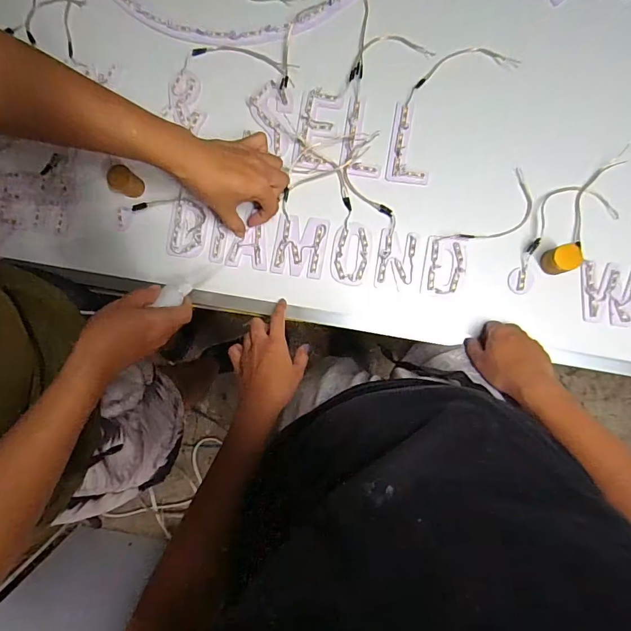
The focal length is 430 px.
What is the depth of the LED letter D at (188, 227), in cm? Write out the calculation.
Edges: (191, 198), (181, 257)
Actual span ≈ 8.2 cm
Apparent span = sqrt((191 - 181)^2 + (257 - 198)^2) = 60 px
Depth = focal length * actual span / apparent span = 430 * 8.2 / 60 = 58.8 cm
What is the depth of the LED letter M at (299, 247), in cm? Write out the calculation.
Edges: (309, 218), (299, 276)
Actual span ≈ 8.1 cm
Apparent span = sqrt((309 - 299)^2 + (276 - 218)^2) = 59 px
Depth = focal length * actual span / apparent span = 430 * 8.1 / 59 = 59.0 cm
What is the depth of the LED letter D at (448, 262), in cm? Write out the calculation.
Edges: (442, 237), (442, 295)
Actual span ≈ 7.6 cm
Apparent span = 295 - 237 = 58 px
Depth = focal length * actual span / apparent span = 430 * 7.6 / 58 = 56.3 cm
